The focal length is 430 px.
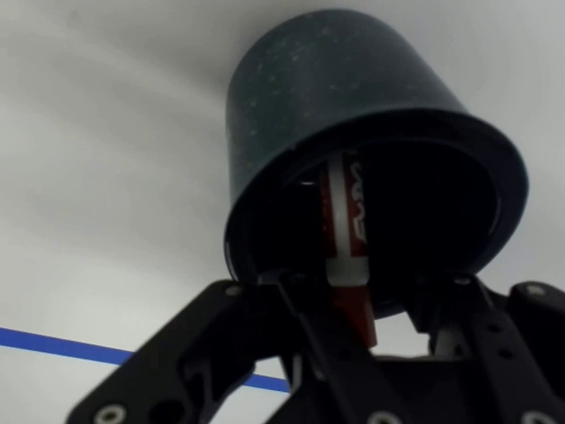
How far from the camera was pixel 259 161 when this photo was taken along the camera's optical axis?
13.5 cm

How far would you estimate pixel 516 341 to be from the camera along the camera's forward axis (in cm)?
9.3

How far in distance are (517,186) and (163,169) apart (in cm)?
16.6

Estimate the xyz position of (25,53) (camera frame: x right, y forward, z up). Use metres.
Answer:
(-0.108, 0.180, 0.067)

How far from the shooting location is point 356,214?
164mm

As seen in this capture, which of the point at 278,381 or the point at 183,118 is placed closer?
the point at 183,118

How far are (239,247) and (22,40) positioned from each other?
12.7 cm

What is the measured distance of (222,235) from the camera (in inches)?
10.71

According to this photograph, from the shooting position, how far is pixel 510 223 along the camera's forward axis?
16.0cm

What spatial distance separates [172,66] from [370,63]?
0.092 metres

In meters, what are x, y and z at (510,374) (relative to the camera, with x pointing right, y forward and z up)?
(0.043, 0.082, -0.031)

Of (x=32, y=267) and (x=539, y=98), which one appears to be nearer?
(x=539, y=98)

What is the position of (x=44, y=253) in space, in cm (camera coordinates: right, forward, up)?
(-14.5, 26.0, -2.5)

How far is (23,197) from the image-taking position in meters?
0.229

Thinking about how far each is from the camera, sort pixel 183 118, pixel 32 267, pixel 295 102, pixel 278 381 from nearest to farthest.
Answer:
pixel 295 102, pixel 183 118, pixel 32 267, pixel 278 381

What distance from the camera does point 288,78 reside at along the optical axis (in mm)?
157

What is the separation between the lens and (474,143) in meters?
0.134

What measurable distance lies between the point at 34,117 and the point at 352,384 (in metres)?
0.192

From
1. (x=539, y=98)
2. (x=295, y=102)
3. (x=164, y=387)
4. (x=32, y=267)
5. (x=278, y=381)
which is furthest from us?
(x=278, y=381)

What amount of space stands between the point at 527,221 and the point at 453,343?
0.779ft

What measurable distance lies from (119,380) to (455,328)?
0.077m

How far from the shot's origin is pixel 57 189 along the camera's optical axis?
0.229m

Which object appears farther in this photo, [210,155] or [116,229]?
[116,229]
